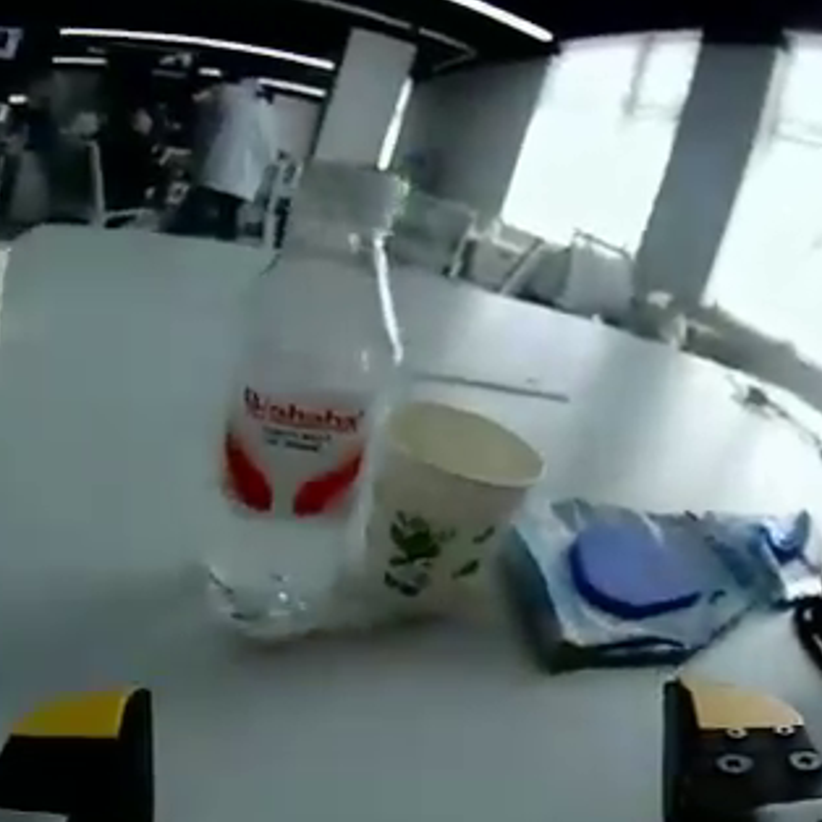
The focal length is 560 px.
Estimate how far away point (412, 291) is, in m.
0.946
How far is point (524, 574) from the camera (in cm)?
28.8
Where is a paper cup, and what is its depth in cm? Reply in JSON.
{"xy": [422, 490], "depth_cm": 21.2}
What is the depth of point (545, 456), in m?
0.457
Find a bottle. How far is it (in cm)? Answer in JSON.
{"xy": [323, 346], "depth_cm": 16.1}
